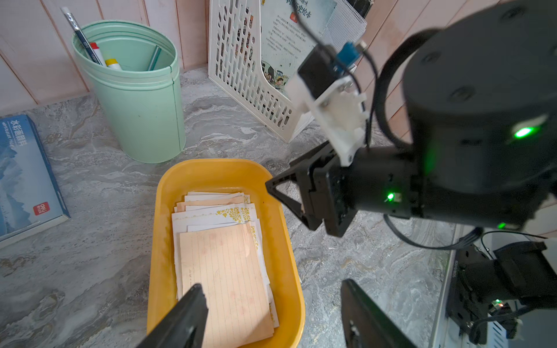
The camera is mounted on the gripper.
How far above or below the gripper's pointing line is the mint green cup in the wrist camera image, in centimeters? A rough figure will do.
7 up

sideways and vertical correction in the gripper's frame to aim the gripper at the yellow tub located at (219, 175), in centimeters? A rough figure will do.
8 left, then 5 down

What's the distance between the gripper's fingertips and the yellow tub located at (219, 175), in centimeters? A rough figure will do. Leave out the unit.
23

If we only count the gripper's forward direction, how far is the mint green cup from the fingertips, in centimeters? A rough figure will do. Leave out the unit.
19

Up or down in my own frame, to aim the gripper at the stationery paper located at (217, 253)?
down

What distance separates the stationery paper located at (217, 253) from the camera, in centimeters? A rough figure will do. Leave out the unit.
27

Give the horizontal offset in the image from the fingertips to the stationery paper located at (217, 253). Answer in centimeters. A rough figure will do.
8 left

